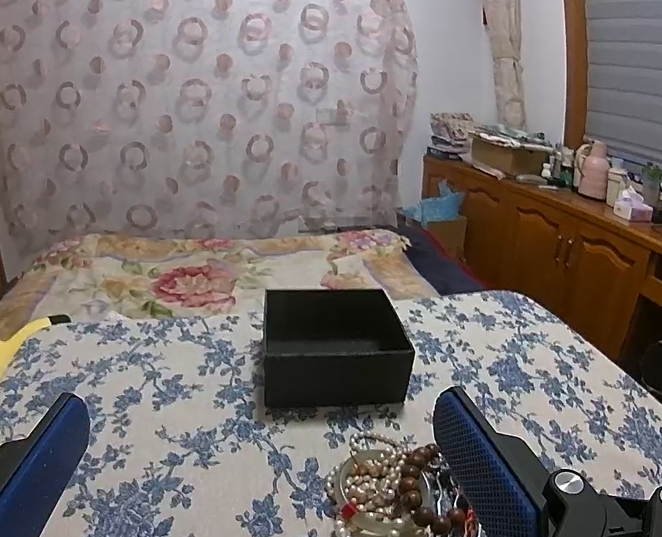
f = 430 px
the spot at pixel (x=130, y=0) / the spot at pixel (x=270, y=149) distance (feet) = 3.6
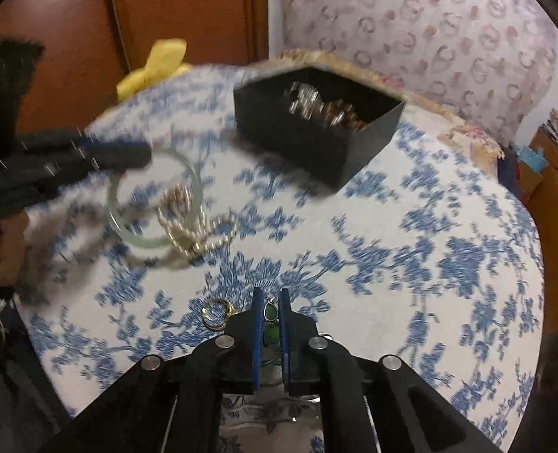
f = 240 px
the spot at pixel (x=113, y=66) / the spot at pixel (x=447, y=93) distance (feet) = 7.0
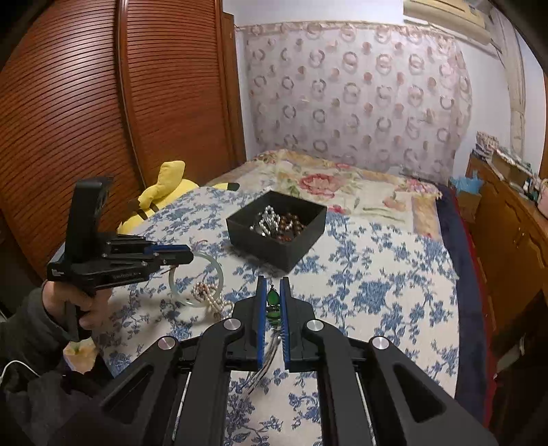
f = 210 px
the spot at pixel (x=390, y=196) / the spot at pixel (x=381, y=98) distance (feet) = 3.8
